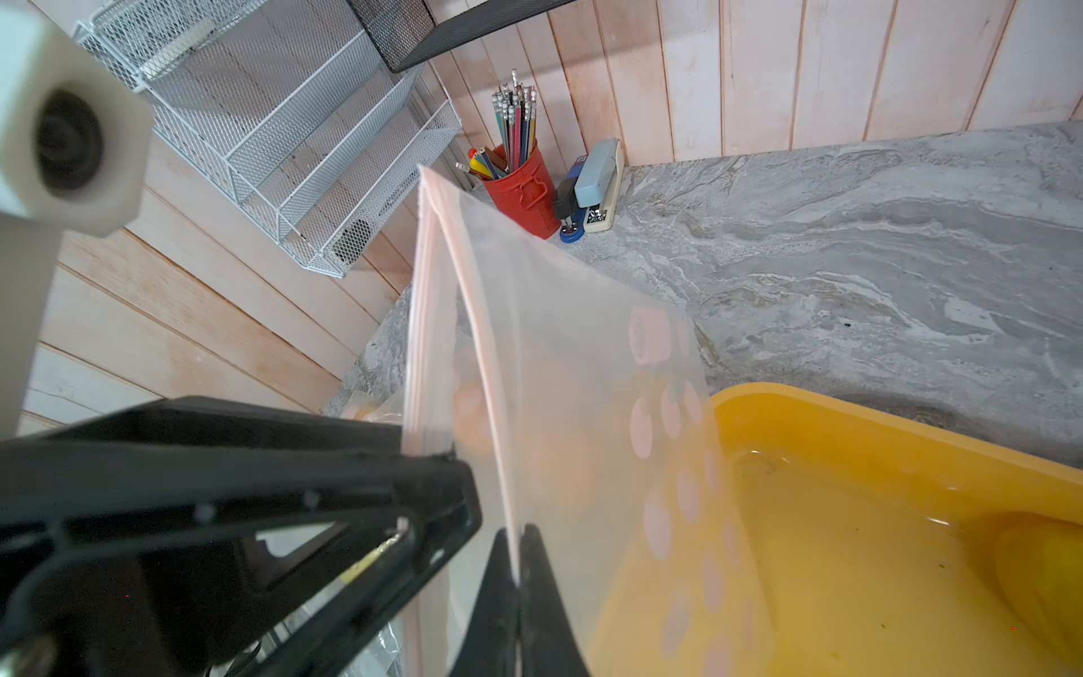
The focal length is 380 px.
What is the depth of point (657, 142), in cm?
56.3
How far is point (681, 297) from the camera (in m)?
0.428
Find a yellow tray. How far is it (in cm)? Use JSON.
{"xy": [877, 501], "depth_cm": 25.9}
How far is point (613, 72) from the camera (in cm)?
52.4
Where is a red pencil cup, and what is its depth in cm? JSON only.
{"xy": [524, 191], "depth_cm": 53.4}
